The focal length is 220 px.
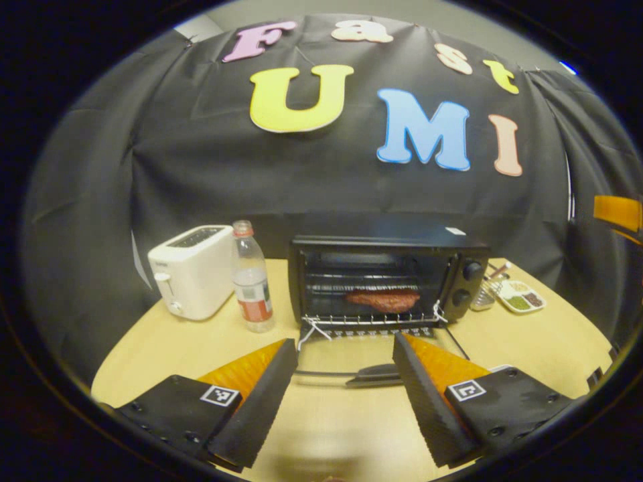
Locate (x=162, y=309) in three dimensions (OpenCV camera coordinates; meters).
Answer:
(-0.412, 0.194, 0.411)

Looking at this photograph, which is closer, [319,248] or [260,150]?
[319,248]

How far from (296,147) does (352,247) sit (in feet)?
1.46

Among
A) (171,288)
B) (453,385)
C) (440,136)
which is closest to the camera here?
(453,385)

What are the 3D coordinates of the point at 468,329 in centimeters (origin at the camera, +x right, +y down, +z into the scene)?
(28.3, 19.7, 31.2)

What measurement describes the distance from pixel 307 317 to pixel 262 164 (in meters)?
0.51

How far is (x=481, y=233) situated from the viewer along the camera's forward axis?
26.58 inches

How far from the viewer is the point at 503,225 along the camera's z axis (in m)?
0.66

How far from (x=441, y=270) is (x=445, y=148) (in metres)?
0.53

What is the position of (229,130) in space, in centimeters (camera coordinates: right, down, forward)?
(-30.2, -40.1, 55.7)

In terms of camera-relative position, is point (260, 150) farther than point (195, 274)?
Yes

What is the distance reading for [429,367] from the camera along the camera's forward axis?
8.5cm

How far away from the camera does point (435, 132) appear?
56.3cm

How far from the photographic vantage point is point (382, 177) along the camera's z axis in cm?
62.3

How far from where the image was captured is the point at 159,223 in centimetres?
65.2

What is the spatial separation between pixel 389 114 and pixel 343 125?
16.2 cm

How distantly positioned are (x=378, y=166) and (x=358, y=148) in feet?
0.29

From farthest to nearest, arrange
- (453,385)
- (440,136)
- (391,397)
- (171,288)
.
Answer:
(440,136)
(171,288)
(391,397)
(453,385)

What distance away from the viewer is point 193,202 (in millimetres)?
634

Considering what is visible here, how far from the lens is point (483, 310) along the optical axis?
35.9 cm

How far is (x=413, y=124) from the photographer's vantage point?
559 millimetres

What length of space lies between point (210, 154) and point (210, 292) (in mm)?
489

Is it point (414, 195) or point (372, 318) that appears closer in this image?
point (372, 318)
